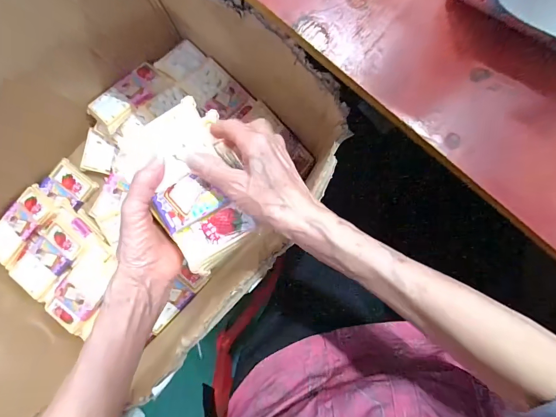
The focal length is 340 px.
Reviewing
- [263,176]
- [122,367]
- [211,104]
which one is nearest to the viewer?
[263,176]

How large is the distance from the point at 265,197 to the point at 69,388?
215 millimetres

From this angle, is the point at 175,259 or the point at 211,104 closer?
the point at 175,259

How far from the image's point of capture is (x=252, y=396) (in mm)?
368

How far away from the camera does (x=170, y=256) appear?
308 mm

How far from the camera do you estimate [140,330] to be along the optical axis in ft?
0.962

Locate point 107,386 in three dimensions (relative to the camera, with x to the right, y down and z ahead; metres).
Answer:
(-0.137, 0.143, 0.273)

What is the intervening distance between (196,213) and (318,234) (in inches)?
4.54

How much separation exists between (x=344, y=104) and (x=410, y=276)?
0.578 feet

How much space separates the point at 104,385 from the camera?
0.889 ft

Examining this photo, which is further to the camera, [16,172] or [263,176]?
[16,172]

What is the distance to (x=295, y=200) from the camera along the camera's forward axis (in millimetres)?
236

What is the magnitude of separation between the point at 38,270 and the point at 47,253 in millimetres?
37

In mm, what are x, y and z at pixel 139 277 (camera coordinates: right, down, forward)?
(-117, 58, 287)

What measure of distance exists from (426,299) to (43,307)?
0.640m

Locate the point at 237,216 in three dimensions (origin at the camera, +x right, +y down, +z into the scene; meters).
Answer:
(-0.035, 0.007, 0.290)

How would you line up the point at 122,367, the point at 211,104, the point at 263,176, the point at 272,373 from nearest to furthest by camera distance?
1. the point at 263,176
2. the point at 122,367
3. the point at 272,373
4. the point at 211,104

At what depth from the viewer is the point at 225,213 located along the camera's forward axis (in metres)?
0.292

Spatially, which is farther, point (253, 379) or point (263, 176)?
point (253, 379)

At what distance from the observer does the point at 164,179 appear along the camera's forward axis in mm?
295

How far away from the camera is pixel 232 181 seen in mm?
256

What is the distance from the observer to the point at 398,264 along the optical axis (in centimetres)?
22.8

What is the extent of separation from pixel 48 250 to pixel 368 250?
0.581 m
